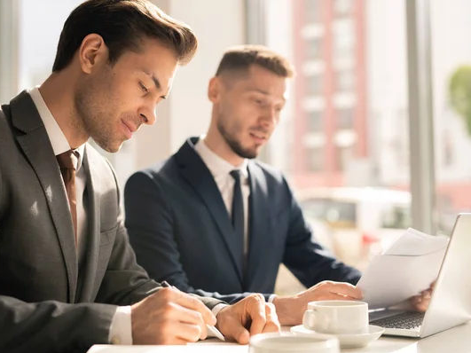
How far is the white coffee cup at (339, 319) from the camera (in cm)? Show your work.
Edges: (302, 318), (368, 317)
True size ≈ 12.7 cm
Size in the image = √((368 - 302)² + (318 - 317)²) = 66 px
Focal length ≈ 660 px
Depth = focal length × true size / size in the image = 660 × 12.7 / 66 = 127.0 cm
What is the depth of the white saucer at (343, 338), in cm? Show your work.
Edges: (290, 331), (383, 331)
True size ≈ 17.8 cm
Size in the image = 383 - 290 = 93 px
Depth = focal length × true size / size in the image = 660 × 17.8 / 93 = 126.3 cm
